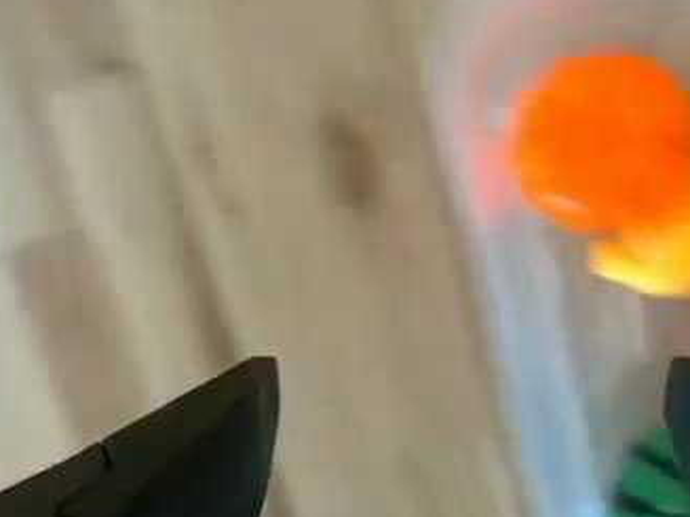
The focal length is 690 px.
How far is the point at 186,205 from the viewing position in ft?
0.857

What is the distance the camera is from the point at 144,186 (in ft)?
0.869

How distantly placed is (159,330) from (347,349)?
76 mm

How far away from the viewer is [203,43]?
248mm

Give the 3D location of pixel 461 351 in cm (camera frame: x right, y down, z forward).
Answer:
(4.2, 3.3, 24.1)

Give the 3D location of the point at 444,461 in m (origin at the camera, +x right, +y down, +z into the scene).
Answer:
(0.037, 0.076, 0.251)

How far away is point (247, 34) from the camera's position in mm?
242

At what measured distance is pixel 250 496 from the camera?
0.311 ft

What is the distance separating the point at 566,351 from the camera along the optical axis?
23.0 cm

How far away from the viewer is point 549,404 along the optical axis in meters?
0.235

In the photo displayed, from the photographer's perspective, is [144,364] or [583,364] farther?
[144,364]

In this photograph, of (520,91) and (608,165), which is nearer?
(608,165)

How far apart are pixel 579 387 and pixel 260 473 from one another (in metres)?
0.163

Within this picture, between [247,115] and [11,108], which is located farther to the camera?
[11,108]

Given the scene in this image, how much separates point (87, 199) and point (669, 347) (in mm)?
220

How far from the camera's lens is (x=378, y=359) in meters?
0.251

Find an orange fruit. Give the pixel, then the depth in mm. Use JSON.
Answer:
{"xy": [608, 138], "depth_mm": 181}

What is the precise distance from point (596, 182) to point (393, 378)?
107 millimetres
